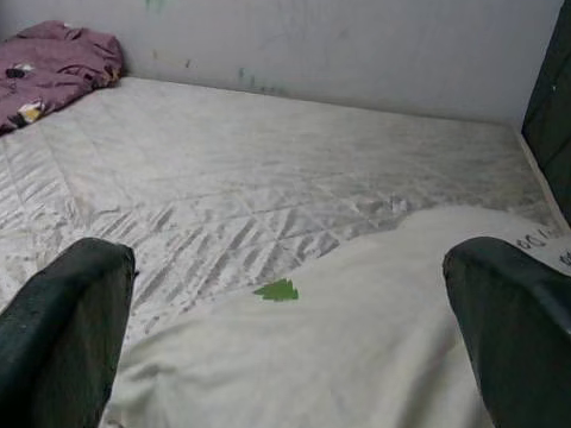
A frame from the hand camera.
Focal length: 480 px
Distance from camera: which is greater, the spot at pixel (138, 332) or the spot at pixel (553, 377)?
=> It would be the spot at pixel (138, 332).
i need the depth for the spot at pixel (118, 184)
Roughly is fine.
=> 944 millimeters.
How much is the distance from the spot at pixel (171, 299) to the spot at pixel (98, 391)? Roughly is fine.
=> About 609 millimeters, straight-line.
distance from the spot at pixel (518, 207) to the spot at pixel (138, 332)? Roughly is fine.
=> Around 752 millimeters, point to point.
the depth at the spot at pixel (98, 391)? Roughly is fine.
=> 80 millimeters from the camera.
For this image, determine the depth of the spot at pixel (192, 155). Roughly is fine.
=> It's roughly 1085 millimeters from the lens.
